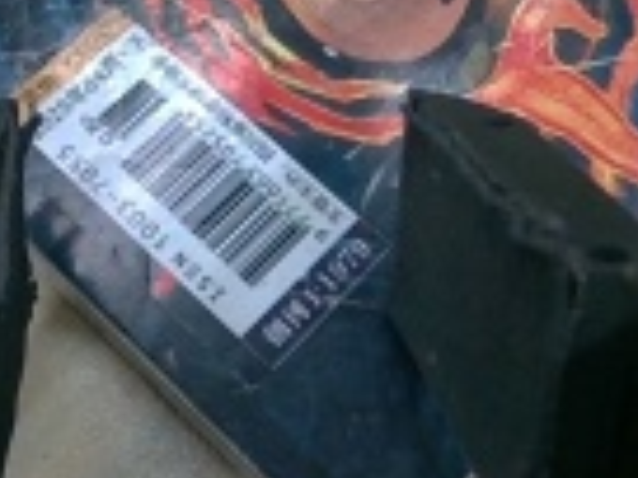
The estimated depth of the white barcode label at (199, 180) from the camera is 4.3 inches.
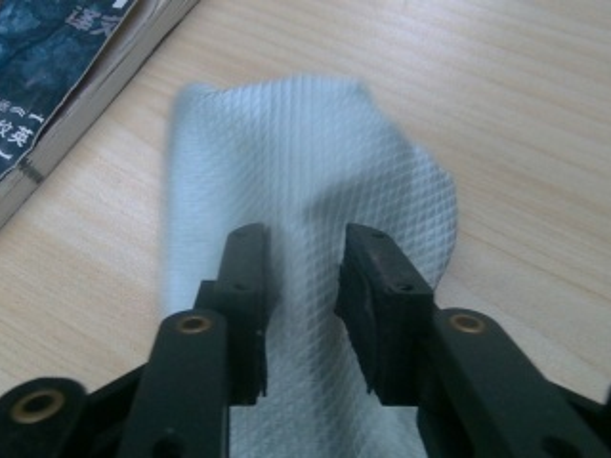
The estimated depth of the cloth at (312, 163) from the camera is 4.7 inches.
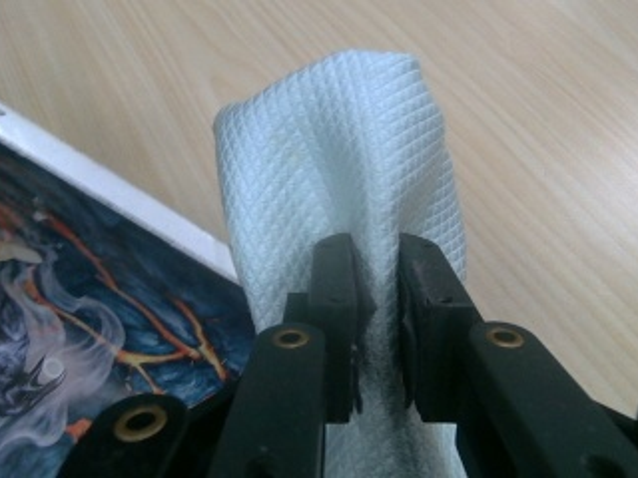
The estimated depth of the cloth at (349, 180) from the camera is 3.7 inches.
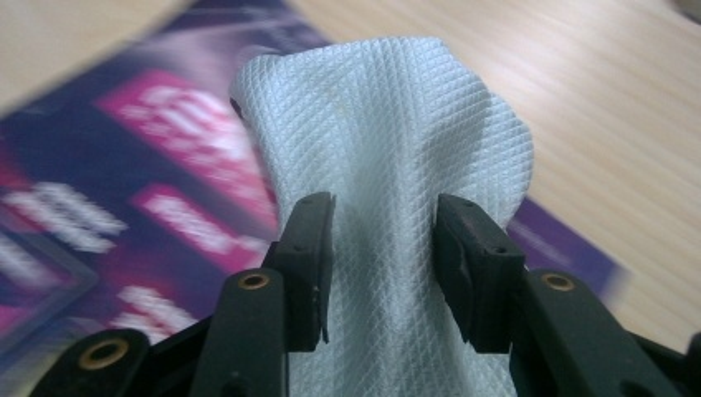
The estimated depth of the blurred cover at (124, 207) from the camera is 4.4 inches.
